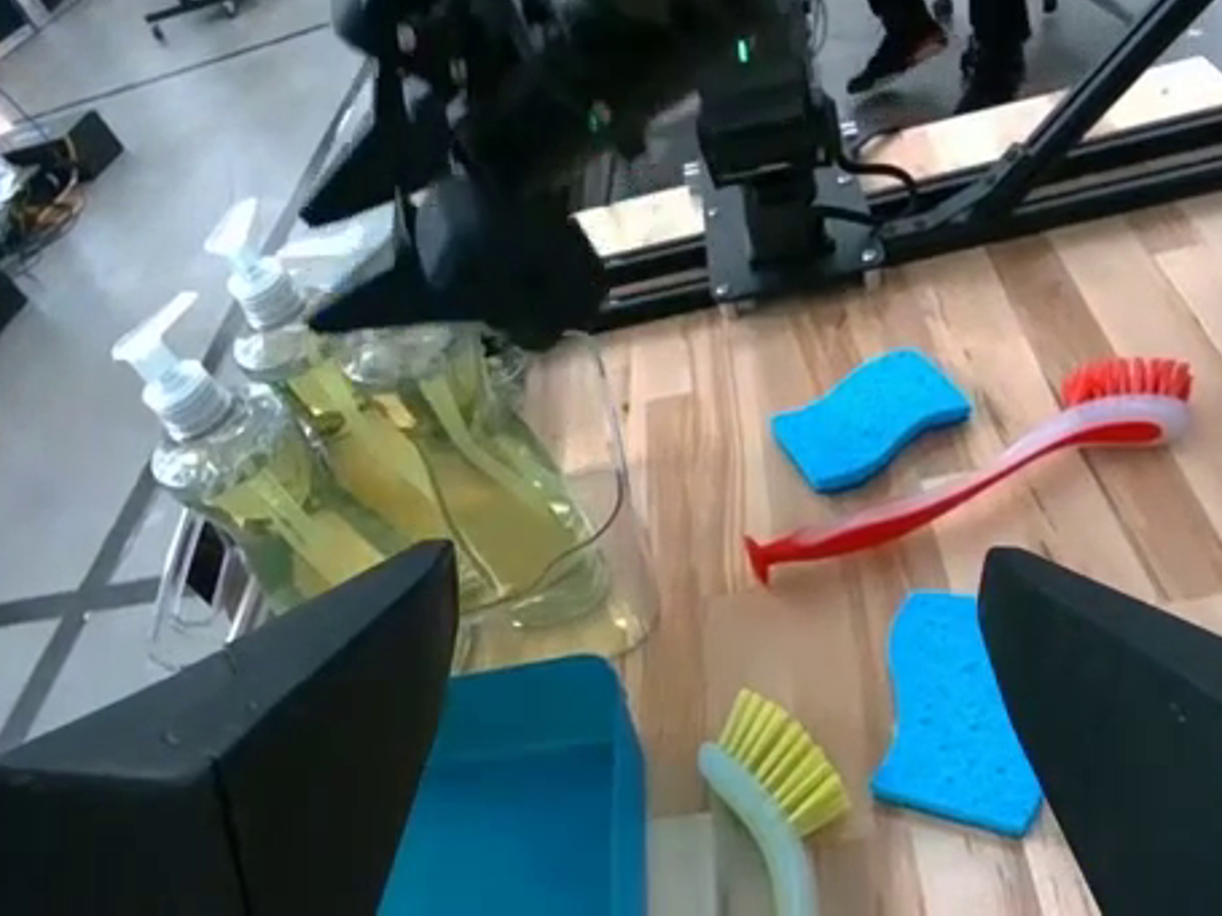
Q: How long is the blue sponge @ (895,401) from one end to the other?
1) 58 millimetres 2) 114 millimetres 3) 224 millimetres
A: 2
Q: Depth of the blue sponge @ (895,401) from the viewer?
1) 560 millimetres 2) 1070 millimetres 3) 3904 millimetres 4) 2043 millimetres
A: 1
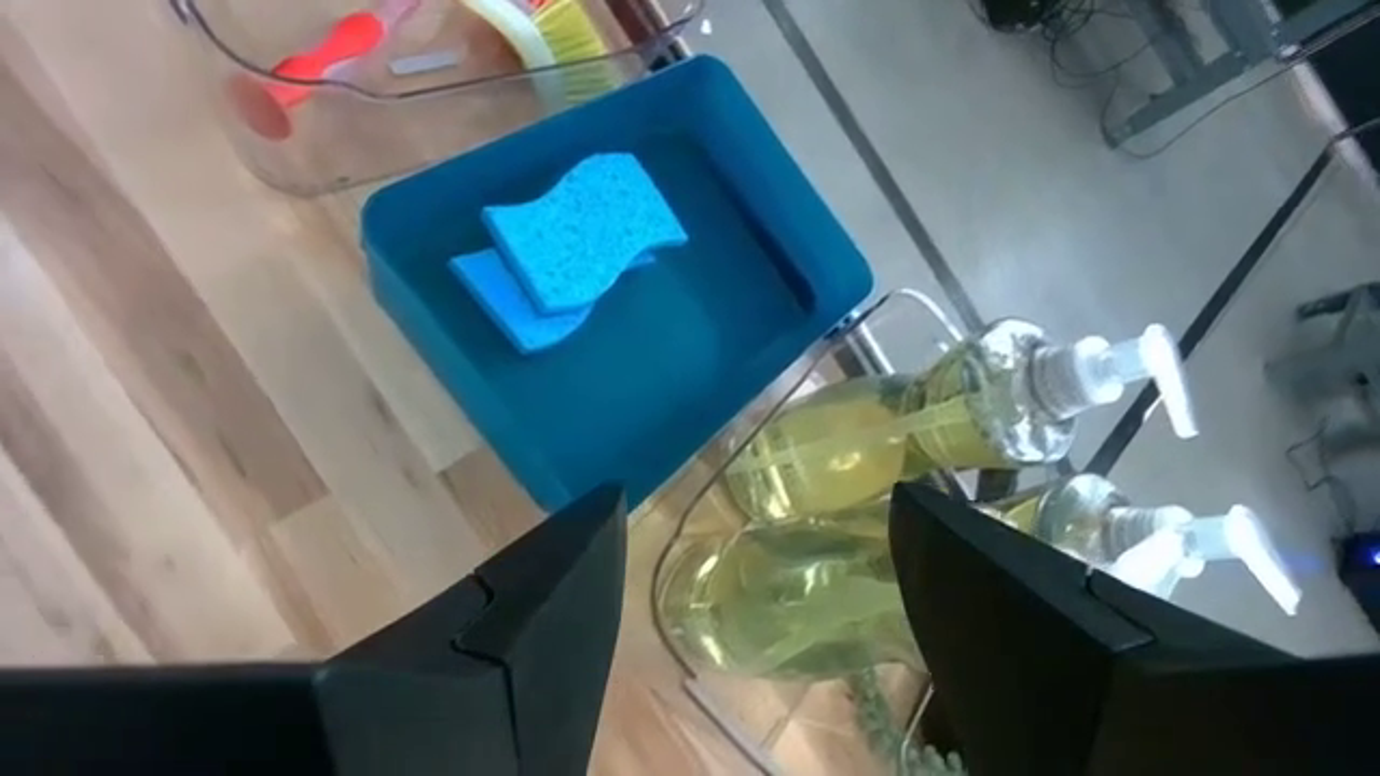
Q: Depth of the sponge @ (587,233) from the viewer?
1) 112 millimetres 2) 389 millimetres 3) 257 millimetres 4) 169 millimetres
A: 2
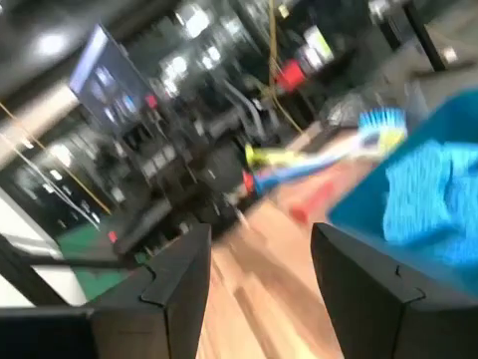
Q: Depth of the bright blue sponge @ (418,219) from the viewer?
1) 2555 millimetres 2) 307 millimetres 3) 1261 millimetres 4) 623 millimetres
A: 2
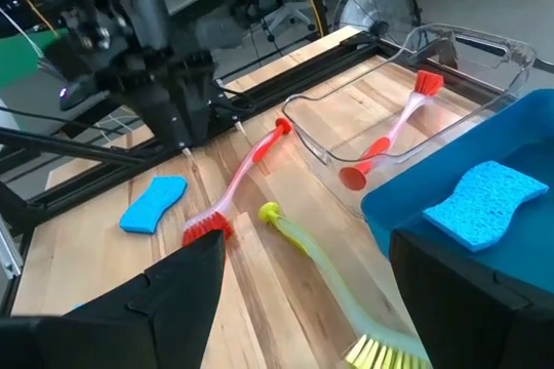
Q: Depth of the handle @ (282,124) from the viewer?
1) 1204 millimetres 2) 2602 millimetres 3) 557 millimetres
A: 3
